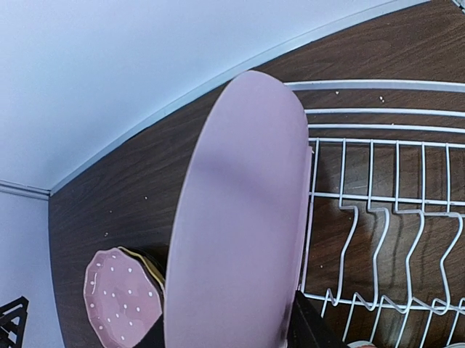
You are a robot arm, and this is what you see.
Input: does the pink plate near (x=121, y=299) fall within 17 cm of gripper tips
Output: no
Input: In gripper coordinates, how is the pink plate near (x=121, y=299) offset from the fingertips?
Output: left 18.2 cm, down 22.5 cm and forward 15.4 cm
